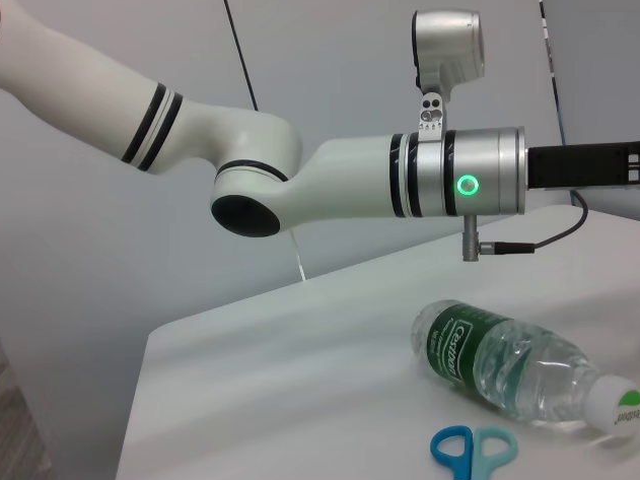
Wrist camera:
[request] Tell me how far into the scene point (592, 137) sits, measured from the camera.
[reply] About 79.9 centimetres from the camera.
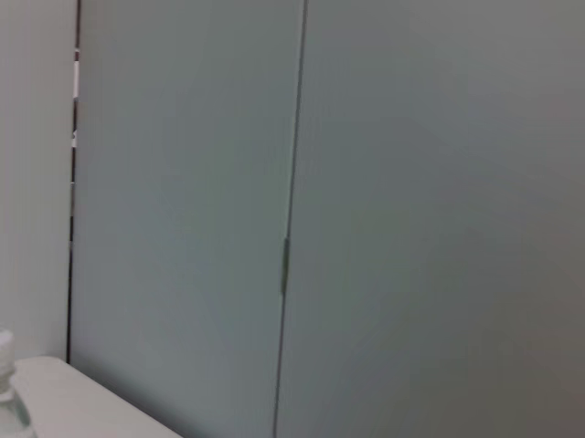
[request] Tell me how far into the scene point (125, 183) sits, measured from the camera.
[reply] About 63.4 centimetres from the camera.
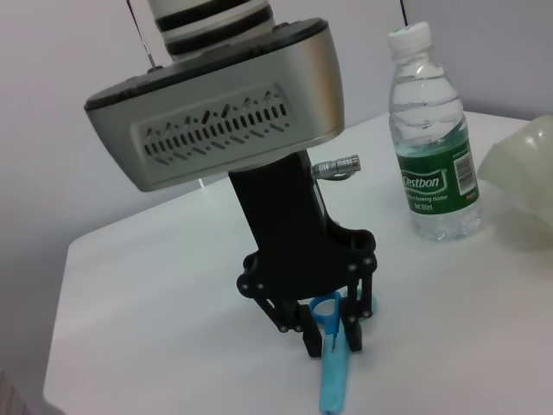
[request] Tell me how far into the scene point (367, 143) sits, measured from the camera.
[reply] About 77.0 centimetres from the camera.
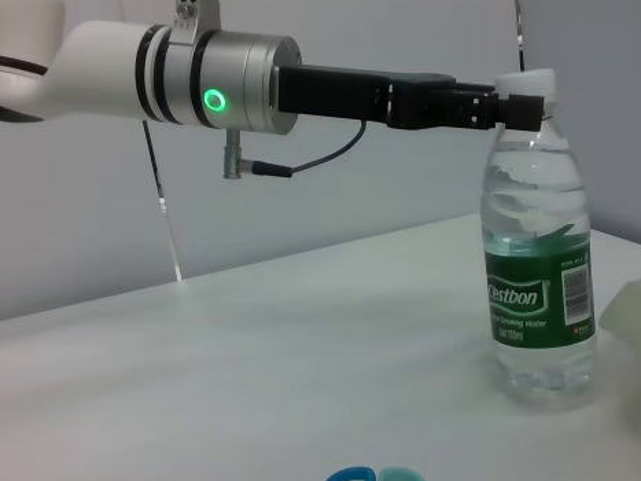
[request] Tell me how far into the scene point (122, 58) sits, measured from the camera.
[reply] About 48.0 centimetres from the camera.
